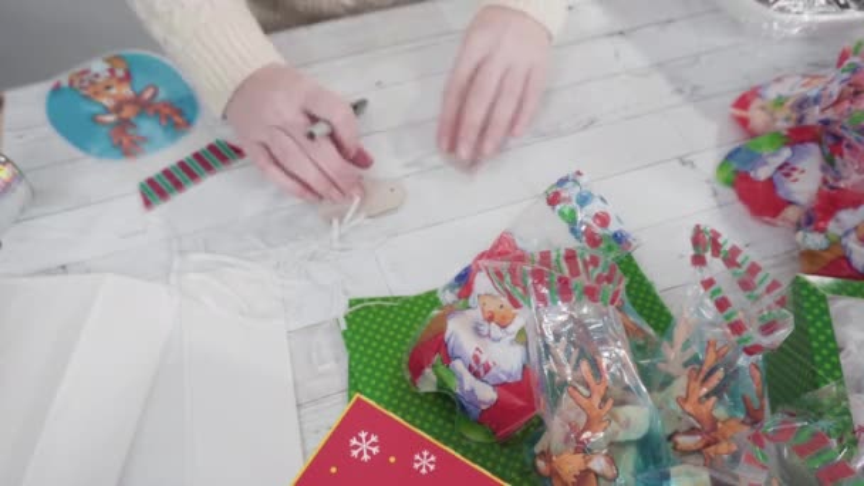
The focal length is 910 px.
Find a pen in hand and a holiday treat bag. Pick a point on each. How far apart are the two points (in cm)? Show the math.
Pen in hand: pixel (327, 127), depth: about 89.0 cm
Holiday treat bag: pixel (498, 319), depth: about 74.7 cm
Gap in the image plane: about 23.5 cm
Depth gap = 89.0 - 74.7 = 14.3 cm
Straight-line distance = sqrt(gap in the image plane^2 + depth gap^2) = sqrt(23.5^2 + 14.3^2) = 27.5 cm
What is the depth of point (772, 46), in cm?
104.0
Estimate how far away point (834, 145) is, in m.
0.864
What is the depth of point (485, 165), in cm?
94.7
